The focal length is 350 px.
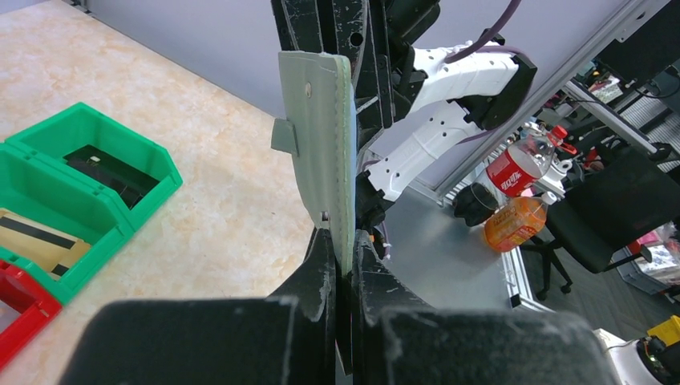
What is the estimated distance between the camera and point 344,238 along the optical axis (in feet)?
0.37

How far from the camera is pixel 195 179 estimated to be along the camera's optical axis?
2.057ft

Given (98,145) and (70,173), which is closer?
(70,173)

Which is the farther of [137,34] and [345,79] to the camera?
[137,34]

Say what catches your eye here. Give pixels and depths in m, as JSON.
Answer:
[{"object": "pale striped card", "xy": [32, 236], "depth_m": 0.432}]

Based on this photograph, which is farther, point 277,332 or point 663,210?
point 663,210

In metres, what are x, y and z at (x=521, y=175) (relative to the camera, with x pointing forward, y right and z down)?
(0.817, 0.417, -0.041)

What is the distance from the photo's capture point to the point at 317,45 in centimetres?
20.6

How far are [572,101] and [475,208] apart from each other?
425mm

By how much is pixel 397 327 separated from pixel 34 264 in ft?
1.55

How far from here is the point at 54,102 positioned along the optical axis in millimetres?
584

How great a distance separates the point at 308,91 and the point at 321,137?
0.075 ft

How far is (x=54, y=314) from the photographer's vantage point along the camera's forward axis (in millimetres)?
384

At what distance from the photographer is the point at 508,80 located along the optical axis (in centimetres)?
47.2

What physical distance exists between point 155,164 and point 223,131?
212 mm

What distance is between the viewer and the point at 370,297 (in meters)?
0.08

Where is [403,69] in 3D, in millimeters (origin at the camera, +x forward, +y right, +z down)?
(346, 58, -123)

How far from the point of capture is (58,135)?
19.21 inches
